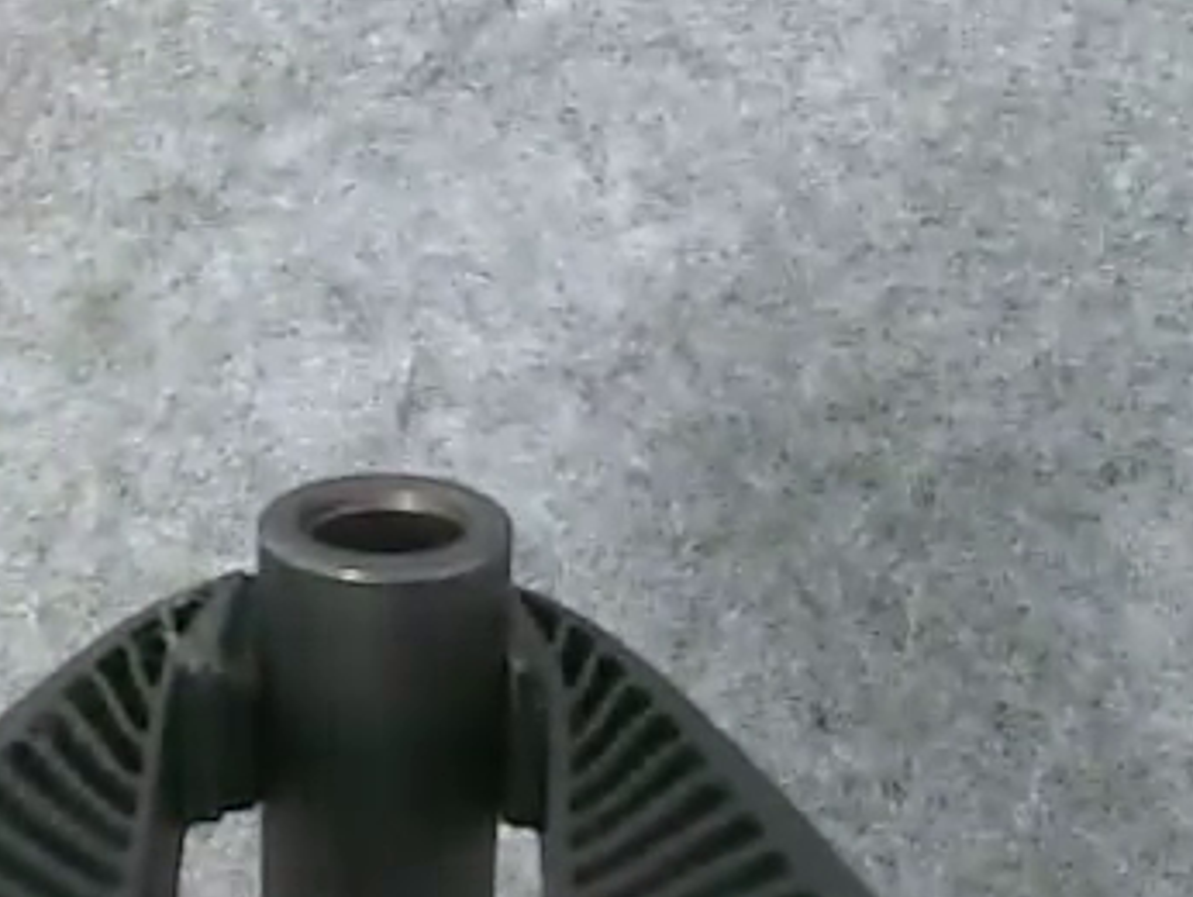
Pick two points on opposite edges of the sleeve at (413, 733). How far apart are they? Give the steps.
Physical size ≈ 1.9 cm
Endpoints: (263, 733), (508, 733)
Apparent size = 508 − 263 = 245 px
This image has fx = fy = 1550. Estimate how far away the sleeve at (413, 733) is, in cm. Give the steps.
Distance from the camera = focal length × physical size ÷ apparent size = 1550 × 1.9 ÷ 245 = 12.0 cm
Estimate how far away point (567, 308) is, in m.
0.264
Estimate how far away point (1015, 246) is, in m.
0.253
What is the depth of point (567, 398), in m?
0.257
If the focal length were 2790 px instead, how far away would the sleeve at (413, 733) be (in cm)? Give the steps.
Distance from the camera = focal length × physical size ÷ apparent size = 2790 × 1.9 ÷ 245 = 21.6 cm
